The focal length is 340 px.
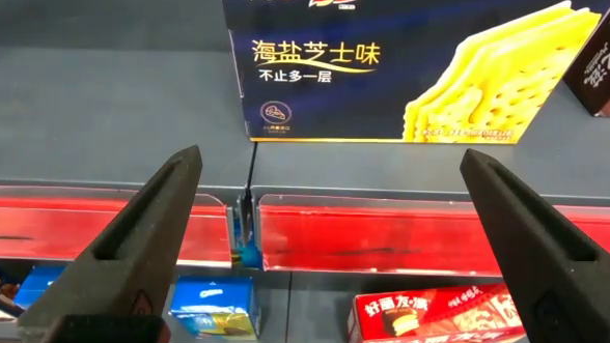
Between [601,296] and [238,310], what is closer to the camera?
[601,296]

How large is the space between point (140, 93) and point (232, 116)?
71 millimetres

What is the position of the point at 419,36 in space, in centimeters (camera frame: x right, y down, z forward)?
(5.2, -6.1, 15.1)

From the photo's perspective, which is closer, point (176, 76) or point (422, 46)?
point (422, 46)

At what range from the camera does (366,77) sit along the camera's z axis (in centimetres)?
16.9

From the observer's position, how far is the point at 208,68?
24.9 centimetres

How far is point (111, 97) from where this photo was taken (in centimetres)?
23.2

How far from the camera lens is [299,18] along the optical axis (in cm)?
14.6

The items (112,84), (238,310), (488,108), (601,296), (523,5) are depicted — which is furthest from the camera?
(238,310)

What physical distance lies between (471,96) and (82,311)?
18.3 cm

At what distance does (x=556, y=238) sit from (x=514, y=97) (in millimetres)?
118

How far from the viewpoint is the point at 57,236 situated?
196 mm

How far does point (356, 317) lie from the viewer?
1.378 ft

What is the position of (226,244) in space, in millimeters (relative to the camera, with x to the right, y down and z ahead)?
(-44, 41, 192)

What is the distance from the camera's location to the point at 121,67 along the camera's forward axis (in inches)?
9.87

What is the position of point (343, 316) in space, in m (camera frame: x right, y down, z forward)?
(0.059, 0.220, 0.513)

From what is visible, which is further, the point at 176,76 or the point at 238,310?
the point at 238,310

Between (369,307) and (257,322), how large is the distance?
0.166 m

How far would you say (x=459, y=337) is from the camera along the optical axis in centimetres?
40.0

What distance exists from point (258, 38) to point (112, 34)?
189 mm

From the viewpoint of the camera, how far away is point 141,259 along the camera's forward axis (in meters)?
0.078

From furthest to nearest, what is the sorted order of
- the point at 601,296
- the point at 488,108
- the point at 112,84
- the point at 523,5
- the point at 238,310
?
the point at 238,310 > the point at 112,84 > the point at 488,108 > the point at 523,5 > the point at 601,296

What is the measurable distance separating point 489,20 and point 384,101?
59 millimetres
